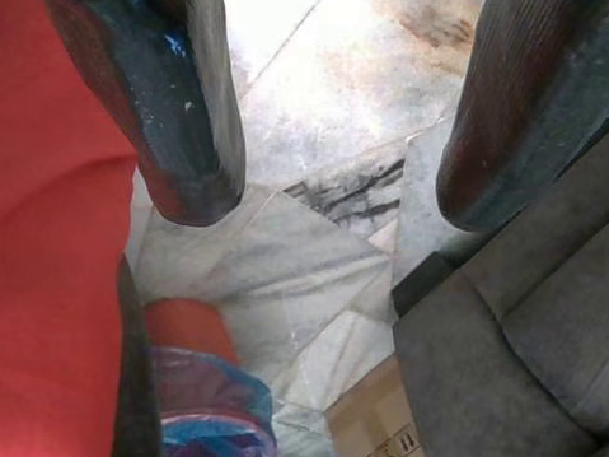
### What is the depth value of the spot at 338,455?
1094 millimetres.

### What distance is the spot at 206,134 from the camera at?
65 millimetres.

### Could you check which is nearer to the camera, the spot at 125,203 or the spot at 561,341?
The spot at 125,203.

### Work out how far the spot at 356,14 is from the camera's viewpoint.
655 millimetres.

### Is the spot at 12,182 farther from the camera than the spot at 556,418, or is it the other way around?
The spot at 556,418.

